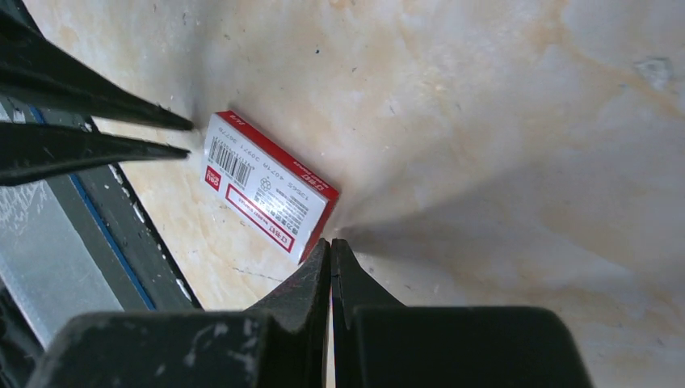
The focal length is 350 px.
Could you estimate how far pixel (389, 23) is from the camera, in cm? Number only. 11.0
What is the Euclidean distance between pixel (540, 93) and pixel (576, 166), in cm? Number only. 2.3
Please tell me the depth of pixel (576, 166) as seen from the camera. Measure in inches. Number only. 3.8
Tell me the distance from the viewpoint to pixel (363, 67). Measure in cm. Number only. 12.0
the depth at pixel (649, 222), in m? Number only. 0.091
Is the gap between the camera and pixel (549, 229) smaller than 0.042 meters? no
